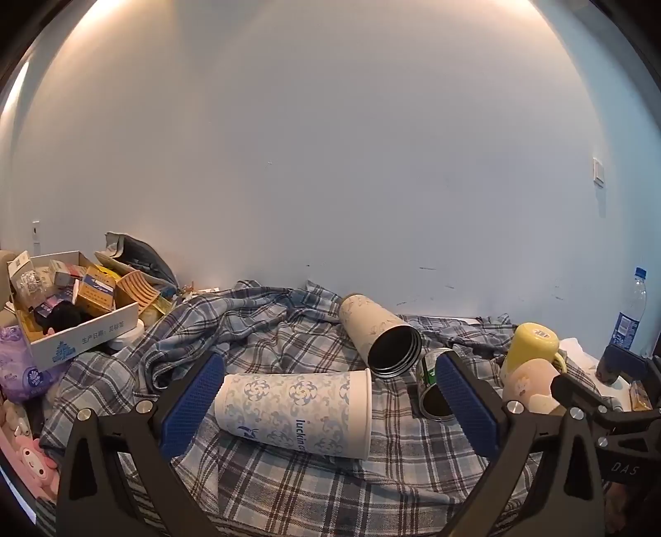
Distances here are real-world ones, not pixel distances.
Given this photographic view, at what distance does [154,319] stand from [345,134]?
489mm

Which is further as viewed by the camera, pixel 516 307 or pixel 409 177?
pixel 516 307

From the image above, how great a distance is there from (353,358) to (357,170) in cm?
34.9

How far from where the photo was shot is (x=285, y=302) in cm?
49.1

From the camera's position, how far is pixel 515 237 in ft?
1.650

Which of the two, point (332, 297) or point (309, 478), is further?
point (332, 297)

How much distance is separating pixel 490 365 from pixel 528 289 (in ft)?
1.237

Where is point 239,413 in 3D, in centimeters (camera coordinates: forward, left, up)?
(18.0, 7.5, -11.2)

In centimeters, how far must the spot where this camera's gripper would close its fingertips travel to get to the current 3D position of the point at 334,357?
25.5

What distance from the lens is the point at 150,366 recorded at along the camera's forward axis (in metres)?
0.207

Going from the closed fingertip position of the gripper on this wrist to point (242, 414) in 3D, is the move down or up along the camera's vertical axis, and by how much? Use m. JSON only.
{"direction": "down", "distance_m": 0.077}

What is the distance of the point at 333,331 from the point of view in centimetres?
44.3

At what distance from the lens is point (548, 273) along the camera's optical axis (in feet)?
1.738

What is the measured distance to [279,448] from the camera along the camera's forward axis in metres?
0.198

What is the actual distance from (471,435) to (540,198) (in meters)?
0.694

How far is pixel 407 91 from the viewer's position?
16.22 inches

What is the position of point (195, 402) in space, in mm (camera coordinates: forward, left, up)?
(78, 51, -47)

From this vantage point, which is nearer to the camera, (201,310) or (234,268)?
(201,310)

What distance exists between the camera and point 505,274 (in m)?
0.530

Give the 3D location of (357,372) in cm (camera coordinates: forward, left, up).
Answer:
(20.7, -2.3, -8.1)

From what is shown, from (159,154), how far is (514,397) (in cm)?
77.9

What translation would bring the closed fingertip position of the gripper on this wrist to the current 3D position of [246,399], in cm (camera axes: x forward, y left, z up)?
(5.5, 7.0, -6.6)

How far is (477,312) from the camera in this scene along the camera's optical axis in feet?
1.825

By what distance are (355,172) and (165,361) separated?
1.475 feet

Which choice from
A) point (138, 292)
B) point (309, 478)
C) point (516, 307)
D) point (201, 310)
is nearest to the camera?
point (309, 478)

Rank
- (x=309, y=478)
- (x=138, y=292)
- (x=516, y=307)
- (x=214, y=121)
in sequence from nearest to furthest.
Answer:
(x=309, y=478)
(x=138, y=292)
(x=214, y=121)
(x=516, y=307)

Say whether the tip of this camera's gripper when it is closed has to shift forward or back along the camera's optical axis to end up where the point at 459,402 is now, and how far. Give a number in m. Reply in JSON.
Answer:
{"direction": "back", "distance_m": 0.047}
